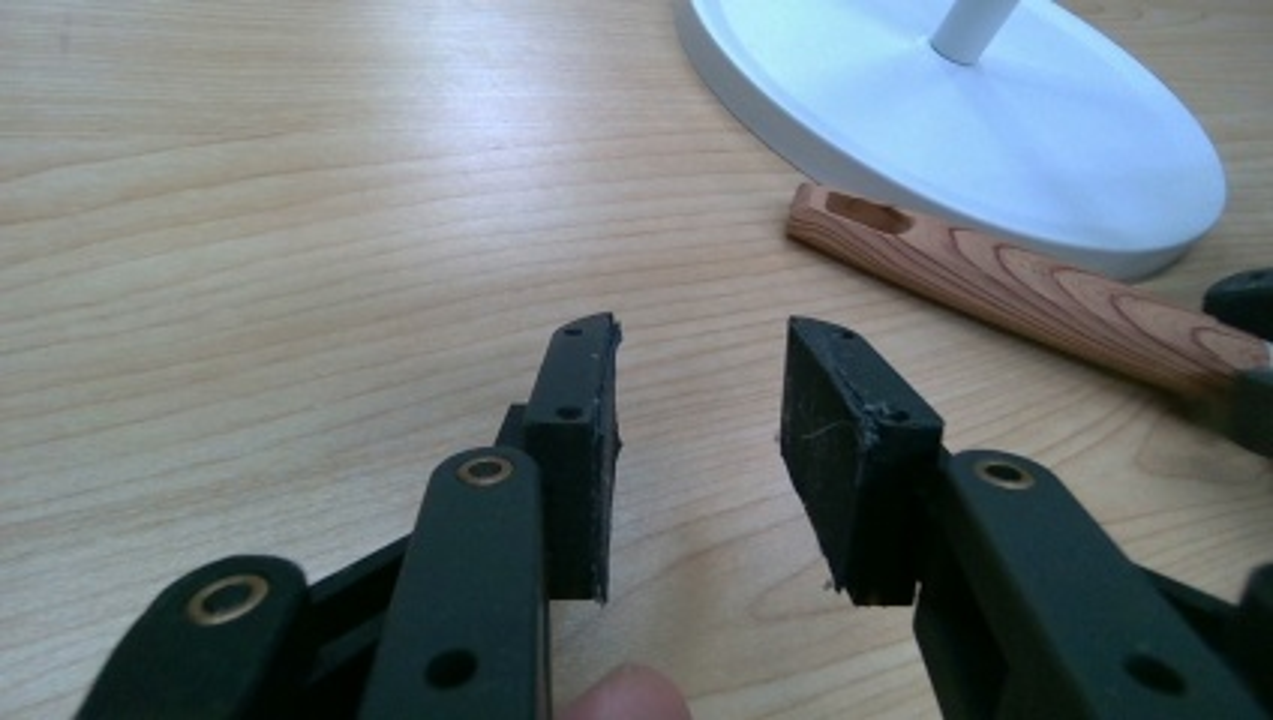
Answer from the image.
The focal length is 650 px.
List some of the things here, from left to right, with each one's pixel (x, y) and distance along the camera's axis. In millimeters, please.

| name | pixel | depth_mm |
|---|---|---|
| white round base stand | [1022, 121] | 224 |
| wooden handle | [1184, 352] | 153 |

